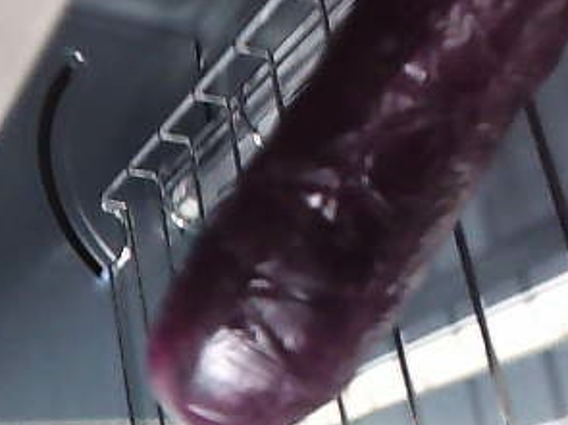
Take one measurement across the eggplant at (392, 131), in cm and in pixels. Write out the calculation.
Actual size ≈ 3.3 cm
Edges: (308, 82), (474, 180)
Size in the image = sqrt((474 - 308)^2 + (180 - 82)^2) = 193 px
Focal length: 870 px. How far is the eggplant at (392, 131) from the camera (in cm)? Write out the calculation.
Depth = focal length * actual size / size in the image = 870 * 3.3 / 193 = 14.9 cm
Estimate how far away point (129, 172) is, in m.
0.34
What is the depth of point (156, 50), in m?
0.30
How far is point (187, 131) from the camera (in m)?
0.33
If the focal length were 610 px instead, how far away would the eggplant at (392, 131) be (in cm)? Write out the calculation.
Depth = focal length * actual size / size in the image = 610 * 3.3 / 193 = 10.4 cm
